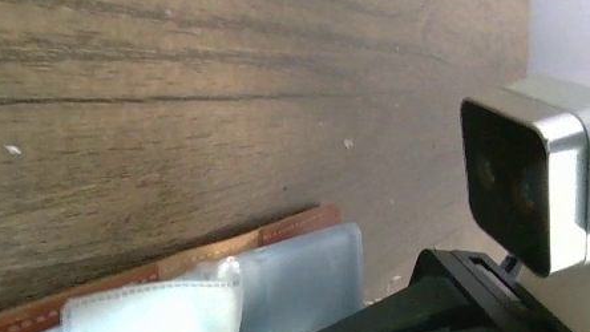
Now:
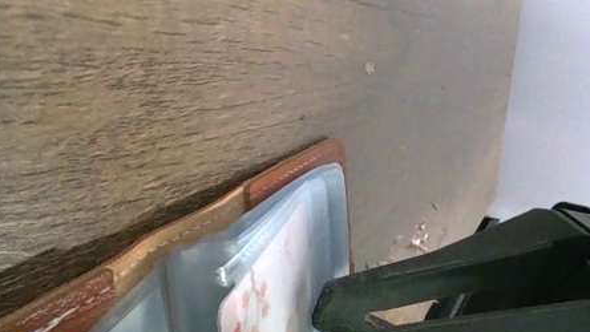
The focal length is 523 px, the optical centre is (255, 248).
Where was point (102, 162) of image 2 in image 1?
[133, 233]
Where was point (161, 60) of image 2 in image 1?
[171, 165]
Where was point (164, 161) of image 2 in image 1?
[174, 229]
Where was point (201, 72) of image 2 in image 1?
[200, 168]
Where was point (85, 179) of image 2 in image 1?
[123, 245]
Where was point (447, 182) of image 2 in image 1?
[449, 227]
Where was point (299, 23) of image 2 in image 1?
[277, 122]
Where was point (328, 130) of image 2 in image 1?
[311, 195]
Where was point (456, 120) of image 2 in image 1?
[453, 172]
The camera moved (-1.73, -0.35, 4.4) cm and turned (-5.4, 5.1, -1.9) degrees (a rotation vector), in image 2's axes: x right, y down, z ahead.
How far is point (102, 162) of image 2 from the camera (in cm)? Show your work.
In image 1: (133, 233)
Lens distortion: small
Corrected for the turn = (133, 233) rotated by (5.4, -5.1, 1.9) degrees = (83, 177)
Shift in x = 83 - 102 = -19 px
Pixels from centre = 83 - 255 = -172 px
Depth = (focal length * move right - pixels from centre * move ahead) / shift = (523 * (-1.73) - (-172) * 4.4) / (-19) = (-904.79 - (-756.8)) / (-19) = -147.99 / (-19) = 7.8 cm
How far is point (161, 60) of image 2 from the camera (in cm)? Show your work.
In image 1: (171, 165)
Lens distortion: small
Corrected for the turn = (171, 165) rotated by (5.4, -5.1, 1.9) degrees = (124, 108)
Shift in y = 108 - 60 = 48 px
Pixels from centre = 108 - 248 = -140 px
Depth = (focal length * move down - pixels from centre * move ahead) / shift = (523 * (-0.35) - (-140) * 4.4) / 48 = (-183.05 - (-616)) / 48 = 432.95 / 48 = 9.0 cm
